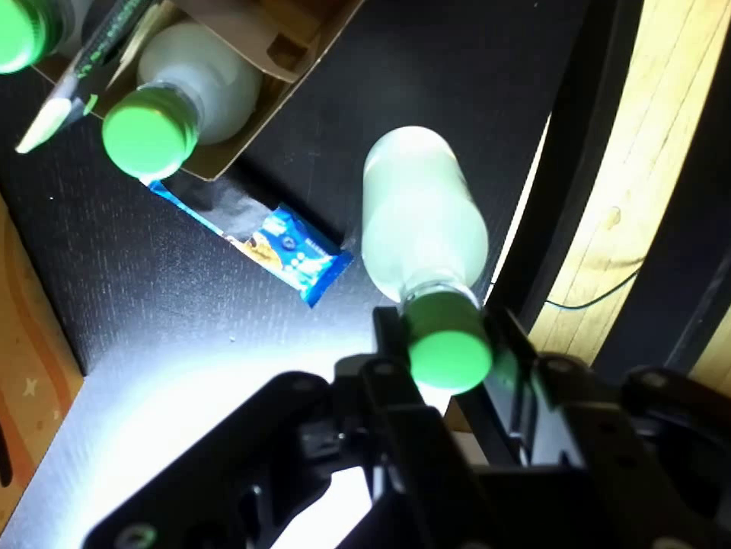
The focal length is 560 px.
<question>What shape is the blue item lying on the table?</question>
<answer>Flat, long rectangle</answer>
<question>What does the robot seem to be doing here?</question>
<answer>It appears to be gripping or reaching for a bottle by its cap.</answer>
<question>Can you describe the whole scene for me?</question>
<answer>A black mechanical gripper is at a pale, translucent bottle with a green cap, above a dark tabletop with a bright glare on it. Nearby are a blue wrapper and an open cardboard box with a similar bottle in it, with another green cap and a marker-like object at the upper left. An orange patterned surface shows at the left edge, and light wooden flooring is visible on the right.</answer>
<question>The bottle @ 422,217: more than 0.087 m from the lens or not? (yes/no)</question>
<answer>yes</answer>
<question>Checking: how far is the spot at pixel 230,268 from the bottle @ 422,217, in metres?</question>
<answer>0.229</answer>
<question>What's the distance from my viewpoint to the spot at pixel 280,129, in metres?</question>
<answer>0.338</answer>
